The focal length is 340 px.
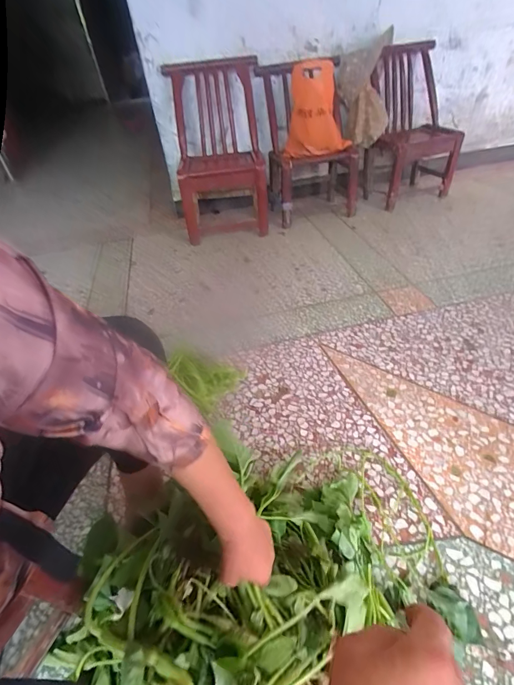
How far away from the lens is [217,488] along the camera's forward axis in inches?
16.22

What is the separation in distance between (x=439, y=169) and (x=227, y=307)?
60.63 inches

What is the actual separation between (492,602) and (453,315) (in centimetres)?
78.9

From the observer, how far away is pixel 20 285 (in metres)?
0.235

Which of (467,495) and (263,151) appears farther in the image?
(263,151)

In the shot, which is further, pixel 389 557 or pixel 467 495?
pixel 467 495

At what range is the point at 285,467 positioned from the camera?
30.19 inches

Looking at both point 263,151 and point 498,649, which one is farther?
point 263,151

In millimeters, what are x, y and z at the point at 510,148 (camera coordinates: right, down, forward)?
(1589, -1217, 2157)

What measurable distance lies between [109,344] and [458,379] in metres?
0.903

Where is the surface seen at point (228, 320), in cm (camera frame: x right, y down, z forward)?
(-9.8, -7.9, 120.7)

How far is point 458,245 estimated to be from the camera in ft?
4.715

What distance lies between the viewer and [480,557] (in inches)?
23.99

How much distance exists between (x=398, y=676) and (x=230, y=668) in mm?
355

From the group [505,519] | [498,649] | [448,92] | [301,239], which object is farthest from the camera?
[448,92]

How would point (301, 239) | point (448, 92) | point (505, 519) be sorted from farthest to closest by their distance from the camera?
point (448, 92) > point (301, 239) > point (505, 519)

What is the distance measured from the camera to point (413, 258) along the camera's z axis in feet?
4.622

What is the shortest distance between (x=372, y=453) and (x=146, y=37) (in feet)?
5.645

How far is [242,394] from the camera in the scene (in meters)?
0.944

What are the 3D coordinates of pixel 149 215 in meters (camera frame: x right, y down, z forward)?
(-0.584, -0.689, 1.861)

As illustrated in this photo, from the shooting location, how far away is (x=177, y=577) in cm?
49.3

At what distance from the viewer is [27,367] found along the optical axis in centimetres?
23.9

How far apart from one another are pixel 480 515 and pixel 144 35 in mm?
1911
